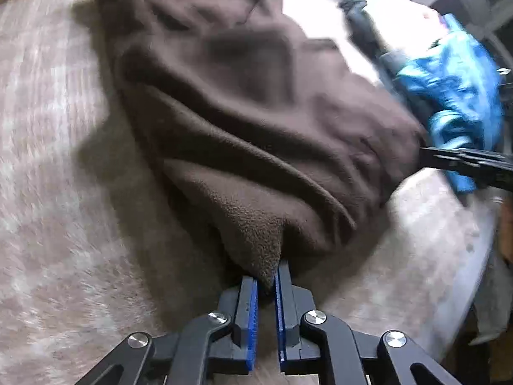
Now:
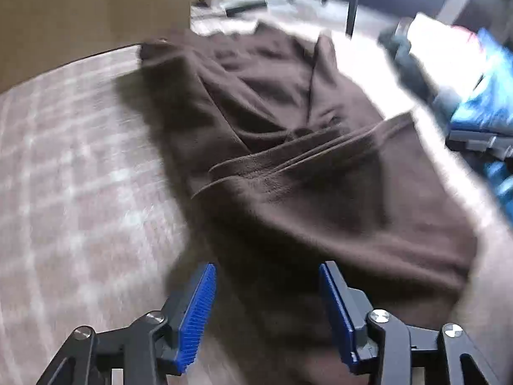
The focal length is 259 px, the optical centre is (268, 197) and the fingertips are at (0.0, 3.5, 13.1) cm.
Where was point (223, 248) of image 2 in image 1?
[134, 111]
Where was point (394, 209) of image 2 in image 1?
[303, 97]
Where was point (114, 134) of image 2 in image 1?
[61, 41]
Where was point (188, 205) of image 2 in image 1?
[111, 93]
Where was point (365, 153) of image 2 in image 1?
[274, 41]
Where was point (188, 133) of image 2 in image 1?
[125, 36]
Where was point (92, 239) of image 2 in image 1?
[22, 120]
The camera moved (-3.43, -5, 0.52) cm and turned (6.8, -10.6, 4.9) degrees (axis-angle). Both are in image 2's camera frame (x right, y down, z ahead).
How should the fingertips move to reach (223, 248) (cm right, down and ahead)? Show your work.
In image 1: (134, 111)
Lens distortion: too large to triangulate
Depth ~ 15.1 cm
Right of the camera = (x - centre x) * depth / focal length = (223 - 268) * 15.1 / 259 = -2.6 cm
Down from the camera = (y - centre y) * depth / focal length = (248 - 197) * 15.1 / 259 = 3.0 cm
Offset = (right, down, depth) - fingertips = (-2.6, 3.0, 15.1) - (0.0, 3.5, 13.1) = (-2.6, -0.5, 2.0) cm
Between the fingers? no
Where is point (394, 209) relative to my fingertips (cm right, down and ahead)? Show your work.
In image 1: (303, 97)
Lens distortion: too large to triangulate
Depth ~ 15.9 cm
Right of the camera ~ 8.4 cm
Down from the camera ~ 0.8 cm
Offset = (right, down, depth) - fingertips = (8.4, 0.8, 15.9) - (0.0, 3.5, 13.1) = (8.4, -2.7, 2.8) cm
Between the fingers? no
